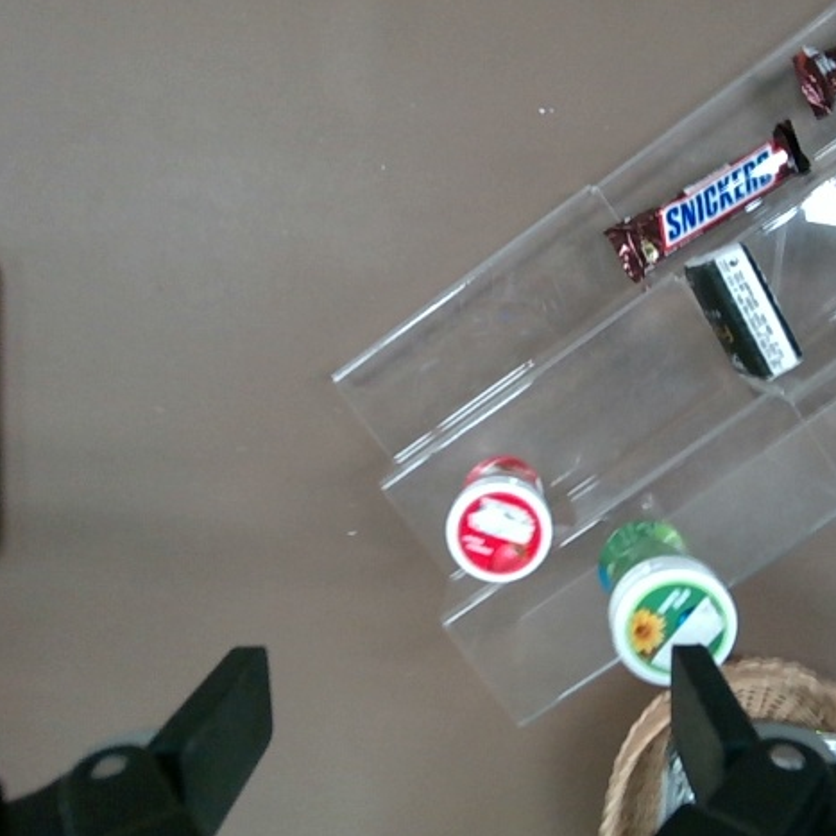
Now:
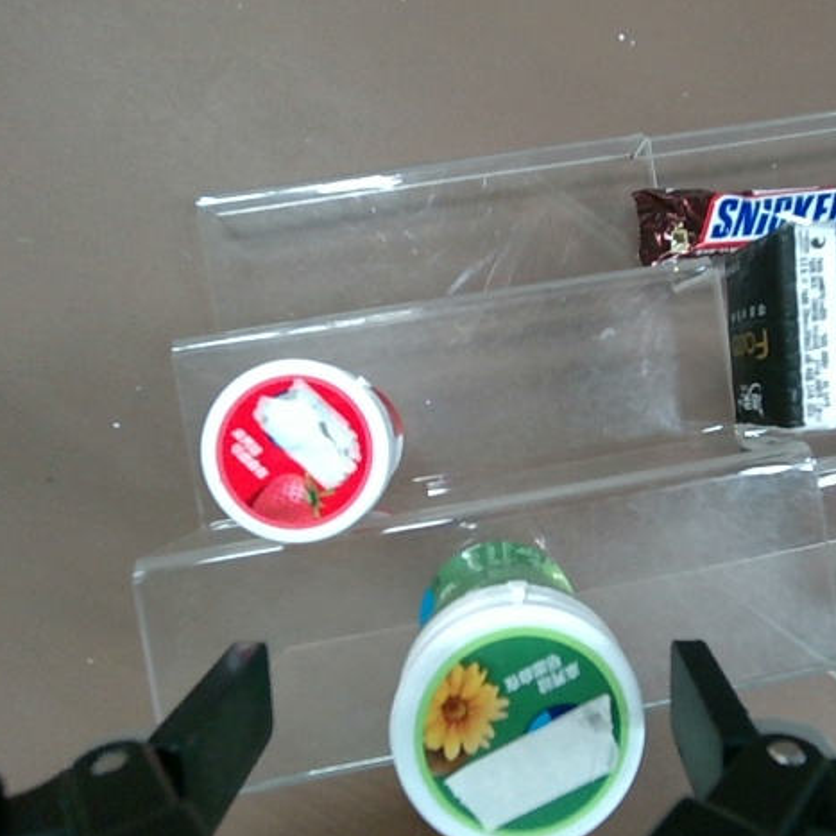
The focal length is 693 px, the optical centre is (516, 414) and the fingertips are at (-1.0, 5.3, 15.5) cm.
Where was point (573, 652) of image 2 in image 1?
[683, 585]
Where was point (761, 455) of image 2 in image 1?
[756, 405]
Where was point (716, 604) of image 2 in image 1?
[765, 501]
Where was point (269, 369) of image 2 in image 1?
[465, 498]
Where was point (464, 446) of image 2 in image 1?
[576, 459]
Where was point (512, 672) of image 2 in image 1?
[659, 605]
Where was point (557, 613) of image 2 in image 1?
[669, 571]
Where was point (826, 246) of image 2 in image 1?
[739, 261]
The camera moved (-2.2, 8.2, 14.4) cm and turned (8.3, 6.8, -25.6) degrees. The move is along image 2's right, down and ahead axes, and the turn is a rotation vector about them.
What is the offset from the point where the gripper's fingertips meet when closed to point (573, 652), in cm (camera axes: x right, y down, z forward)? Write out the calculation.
Match in image 1: (683, 585)
Lens distortion: small
Corrected for the turn = (683, 585) rotated by (-8.3, -6.8, 25.6) degrees = (491, 730)
Disparity in x = 491 - 573 = -82 px
Pixels from centre = 491 - 516 = -25 px
Depth = (focal length × move right - pixels from centre × move ahead) / disparity = (693 × (-2.2) - (-25) × 14.4) / (-82) = (-1524.6 - (-360)) / (-82) = -1164.6 / (-82) = 14.2 cm
Right of the camera = (x - centre x) × depth / focal length = (573 - 516) × 14.2 / 693 = 1.2 cm
Down from the camera = (y - centre y) × depth / focal length = (652 - 414) × 14.2 / 693 = 4.9 cm
Offset = (right, down, depth) - fingertips = (1.2, 4.9, 14.2) - (-1.0, 5.3, 15.5) = (2.2, -0.4, -1.3) cm
Between the fingers? maybe
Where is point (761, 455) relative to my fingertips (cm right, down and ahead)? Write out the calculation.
Match in image 1: (756, 405)
Lens distortion: small
Corrected for the turn = (756, 405) rotated by (-8.3, -6.8, 25.6) degrees = (632, 587)
Disparity in y = 587 - 455 = 132 px
Pixels from centre = 587 - 414 = 173 px
Depth = (focal length × move down - pixels from centre × move ahead) / disparity = (693 × 8.2 - 173 × 14.4) / 132 = (5682.6 - 2491.2) / 132 = 3191.4 / 132 = 24.2 cm
Right of the camera = (x - centre x) × depth / focal length = (761 - 516) × 24.2 / 693 = 8.6 cm
Down from the camera = (y - centre y) × depth / focal length = (455 - 414) × 24.2 / 693 = 1.4 cm
Offset = (right, down, depth) - fingertips = (8.6, 1.4, 24.2) - (-1.0, 5.3, 15.5) = (9.6, -3.9, 8.7) cm
Between the fingers? no
